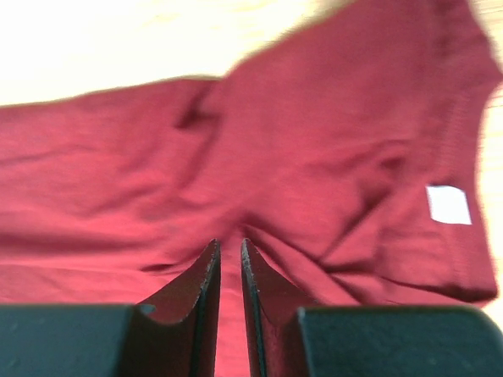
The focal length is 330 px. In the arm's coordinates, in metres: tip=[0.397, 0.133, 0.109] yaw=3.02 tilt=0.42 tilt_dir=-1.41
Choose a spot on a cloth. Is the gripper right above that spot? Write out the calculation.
Cloth: at (305, 152)
Going straight down, the gripper lands at: (246, 177)
Offset right in the picture: about 0.037 m
Offset up in the picture: about 0.020 m
Picture right, in the arm's axes = (cos(yaw), sin(yaw)) = (cos(3.02), sin(3.02)) = (-0.993, 0.121)
Picture up, in the arm's axes = (-sin(yaw), cos(yaw)) = (-0.121, -0.993)
Move = offset right * picture right + offset up * picture up = 0.037 * (-0.993, 0.121) + 0.020 * (-0.121, -0.993) = (-0.039, -0.015) m
New position = tip + move = (0.397, 0.133) + (-0.039, -0.015) = (0.358, 0.118) m
Distance to move = sqrt((-0.039)^2 + (-0.015)^2) = 0.042 m
Lined up (within 0.02 m)? 0.042 >= 0.02, so no
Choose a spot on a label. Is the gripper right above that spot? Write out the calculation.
Label: at (448, 204)
Going straight down, the gripper lands at: (246, 177)
Offset right in the picture: about 0.136 m
Offset up in the picture: about -0.014 m
Picture right, in the arm's axes = (cos(yaw), sin(yaw)) = (cos(3.02), sin(3.02)) = (-0.993, 0.121)
Picture up, in the arm's axes = (-sin(yaw), cos(yaw)) = (-0.121, -0.993)
Move = offset right * picture right + offset up * picture up = 0.136 * (-0.993, 0.121) + (-0.014) * (-0.121, -0.993) = (-0.133, 0.030) m
New position = tip + move = (0.397, 0.133) + (-0.133, 0.030) = (0.264, 0.163) m
Distance to move = sqrt((-0.133)^2 + 0.030^2) = 0.136 m
Lined up (within 0.02 m)? 0.136 >= 0.02, so no
